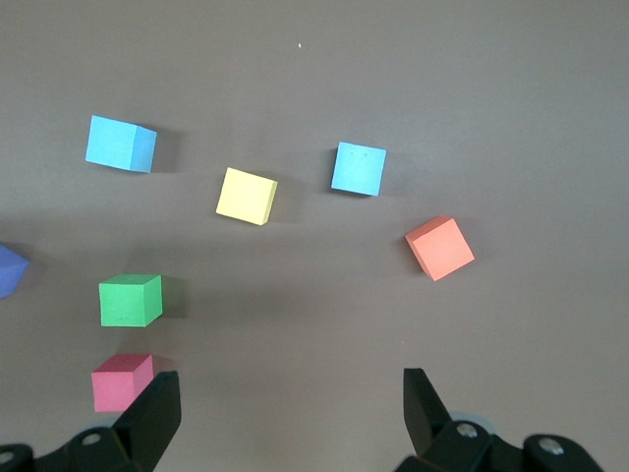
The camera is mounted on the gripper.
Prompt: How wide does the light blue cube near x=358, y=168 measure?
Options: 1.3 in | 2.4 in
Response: 2.4 in

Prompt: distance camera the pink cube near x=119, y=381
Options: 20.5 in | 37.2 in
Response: 20.5 in

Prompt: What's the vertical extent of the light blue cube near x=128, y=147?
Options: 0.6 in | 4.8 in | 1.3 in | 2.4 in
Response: 2.4 in

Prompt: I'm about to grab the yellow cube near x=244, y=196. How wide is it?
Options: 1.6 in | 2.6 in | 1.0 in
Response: 2.6 in

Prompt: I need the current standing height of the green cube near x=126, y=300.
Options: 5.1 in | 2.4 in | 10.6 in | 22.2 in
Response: 2.4 in

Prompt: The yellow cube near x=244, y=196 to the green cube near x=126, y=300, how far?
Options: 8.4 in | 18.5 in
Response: 8.4 in

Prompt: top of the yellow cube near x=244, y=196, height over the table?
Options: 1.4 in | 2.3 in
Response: 2.3 in

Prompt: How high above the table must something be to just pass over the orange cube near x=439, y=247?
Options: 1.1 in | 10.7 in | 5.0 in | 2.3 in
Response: 2.3 in

